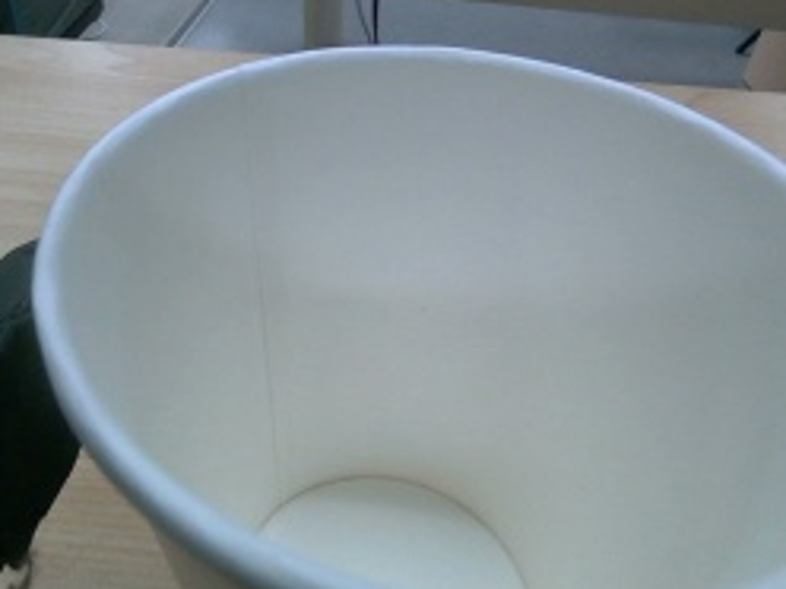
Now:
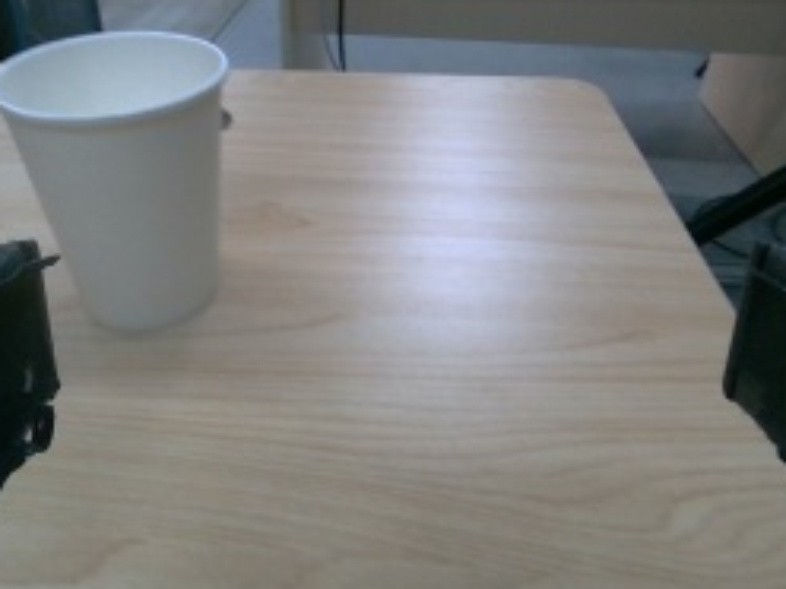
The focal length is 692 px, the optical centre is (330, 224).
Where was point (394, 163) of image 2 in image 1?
hidden
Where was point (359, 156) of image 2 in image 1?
hidden
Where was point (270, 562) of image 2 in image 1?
out of view
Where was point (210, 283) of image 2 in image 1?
out of view
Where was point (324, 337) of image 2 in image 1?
out of view
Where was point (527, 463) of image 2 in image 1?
out of view
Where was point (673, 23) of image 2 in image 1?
out of view
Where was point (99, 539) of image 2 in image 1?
out of view
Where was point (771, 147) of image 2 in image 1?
out of view
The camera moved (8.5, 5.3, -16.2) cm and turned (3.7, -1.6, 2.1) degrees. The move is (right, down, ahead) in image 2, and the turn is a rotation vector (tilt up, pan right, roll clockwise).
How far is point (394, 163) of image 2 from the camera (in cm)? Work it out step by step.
Match in image 1: hidden, so can't triangulate
Depth by eye ≈ 36.0 cm
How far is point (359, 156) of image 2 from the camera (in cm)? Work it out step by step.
Match in image 1: hidden, so can't triangulate
Depth by eye ≈ 36.5 cm
